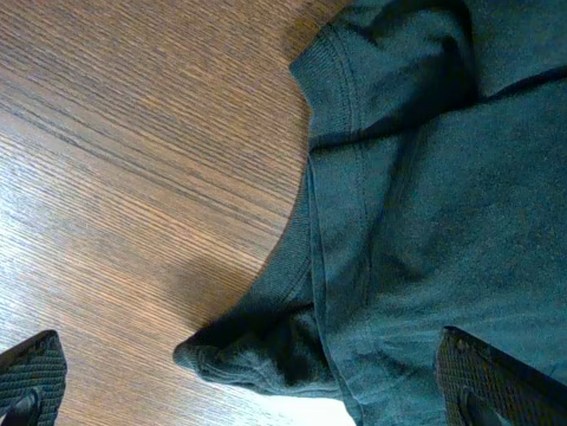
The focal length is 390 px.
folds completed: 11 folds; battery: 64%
### What's the depth to the point at <24, 331>? Report lengths in inches. Reply in plain English.
That's 8.7 in.

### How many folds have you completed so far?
I have completed 11 folds so far.

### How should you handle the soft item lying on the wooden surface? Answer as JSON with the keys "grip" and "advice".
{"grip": "gentle pinch on a raised fold or edge", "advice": "lift slowly so the fabric doesn't snag or bunch up, and avoid scraping the wooden surface"}

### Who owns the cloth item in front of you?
I can't tell who owns it from the photo.

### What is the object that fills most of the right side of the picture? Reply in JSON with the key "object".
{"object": "dark teal piece of fabric, likely a garment"}

### Looking at this photo, what's the depth of the shirt at <441, 213>? Report lengths in inches. Reply in plain English.
About 7.5 in from the camera.

